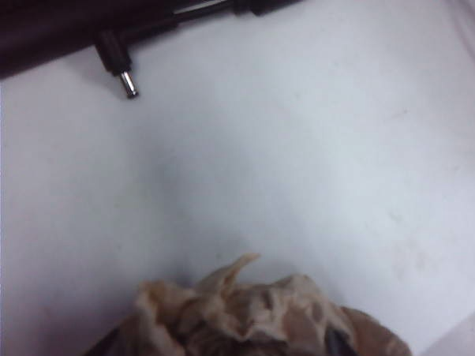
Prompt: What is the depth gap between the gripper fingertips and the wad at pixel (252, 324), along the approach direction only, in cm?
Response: It's 0.9 cm.

